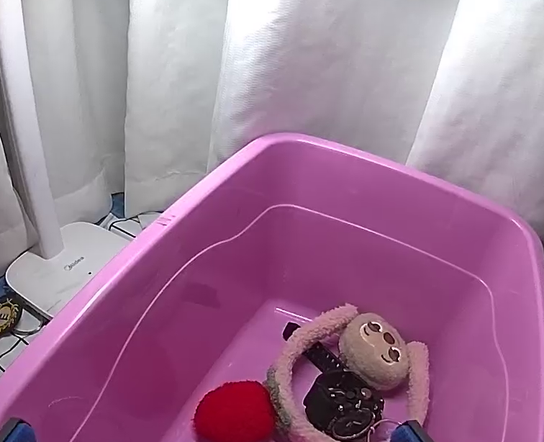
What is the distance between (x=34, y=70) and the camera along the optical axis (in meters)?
0.374

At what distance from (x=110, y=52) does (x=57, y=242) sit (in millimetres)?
240

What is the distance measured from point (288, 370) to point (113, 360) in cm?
17.2

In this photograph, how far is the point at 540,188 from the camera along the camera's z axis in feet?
1.014

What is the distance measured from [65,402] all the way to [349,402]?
0.729 feet

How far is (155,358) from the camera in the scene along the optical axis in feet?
0.924

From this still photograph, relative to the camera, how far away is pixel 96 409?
22.2 centimetres

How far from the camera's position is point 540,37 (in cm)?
25.4

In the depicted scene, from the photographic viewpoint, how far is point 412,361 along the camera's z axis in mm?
391

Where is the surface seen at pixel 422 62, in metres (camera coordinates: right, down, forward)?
(0.140, -0.149, 0.374)

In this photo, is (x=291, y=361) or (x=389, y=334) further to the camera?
(x=389, y=334)

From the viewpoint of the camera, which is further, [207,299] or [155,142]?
[155,142]

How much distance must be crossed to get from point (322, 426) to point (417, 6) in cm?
36.8

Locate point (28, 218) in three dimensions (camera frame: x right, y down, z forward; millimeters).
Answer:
(-265, -11, 435)

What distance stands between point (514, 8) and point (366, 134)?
197 millimetres

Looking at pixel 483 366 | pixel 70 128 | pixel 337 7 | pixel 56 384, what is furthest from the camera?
pixel 70 128

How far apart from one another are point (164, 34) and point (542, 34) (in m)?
0.345

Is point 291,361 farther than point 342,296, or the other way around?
point 342,296

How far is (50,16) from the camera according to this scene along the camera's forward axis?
0.366 meters

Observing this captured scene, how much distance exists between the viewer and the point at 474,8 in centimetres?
28.5

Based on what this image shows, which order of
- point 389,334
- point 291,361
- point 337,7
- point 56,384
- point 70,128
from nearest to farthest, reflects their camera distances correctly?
point 56,384 < point 337,7 < point 291,361 < point 389,334 < point 70,128

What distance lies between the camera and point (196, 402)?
1.169 feet

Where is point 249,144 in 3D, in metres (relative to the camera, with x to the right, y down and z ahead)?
(-0.018, -0.065, 0.371)
